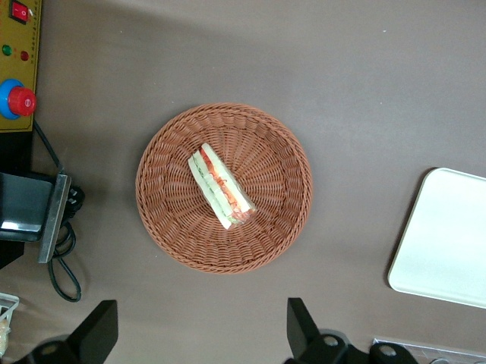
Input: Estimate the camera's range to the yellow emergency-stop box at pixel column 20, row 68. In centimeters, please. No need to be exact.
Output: 43 centimeters.
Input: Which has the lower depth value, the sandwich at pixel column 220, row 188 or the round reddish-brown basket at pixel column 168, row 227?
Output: The sandwich.
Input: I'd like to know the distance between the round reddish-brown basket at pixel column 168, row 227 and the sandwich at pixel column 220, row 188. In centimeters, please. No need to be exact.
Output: 14 centimeters.
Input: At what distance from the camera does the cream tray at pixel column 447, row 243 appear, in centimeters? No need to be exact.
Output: 60 centimeters.
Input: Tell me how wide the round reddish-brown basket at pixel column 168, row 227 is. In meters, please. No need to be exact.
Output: 0.29 meters.
